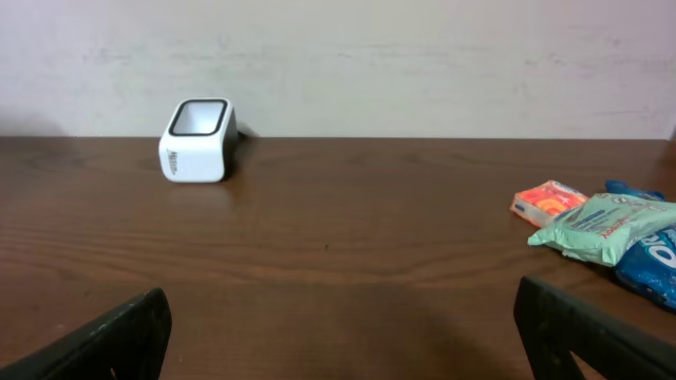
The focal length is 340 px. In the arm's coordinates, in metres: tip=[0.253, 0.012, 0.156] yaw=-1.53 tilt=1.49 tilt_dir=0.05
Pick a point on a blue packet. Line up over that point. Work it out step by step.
Blue packet: at (646, 265)
Where the gripper would land: below the picture
Offset right in the picture ≈ 0.273 m
Offset up in the picture ≈ 0.167 m
Picture right, in the arm's axes = (cos(yaw), sin(yaw)) = (cos(-1.53), sin(-1.53)) = (0.041, -0.999)
Picture up, in the arm's axes = (-sin(yaw), cos(yaw)) = (0.999, 0.041)
Move = offset right * picture right + offset up * picture up = 0.273 * (0.041, -0.999) + 0.167 * (0.999, 0.041) = (0.178, -0.266) m
Target = tip + move = (0.253, 0.012) + (0.178, -0.266) = (0.431, -0.254) m
Distance to move = sqrt(0.178^2 + (-0.266)^2) = 0.320 m
Lined up to begin with (within 0.02 m)? 0.320 >= 0.02, so no
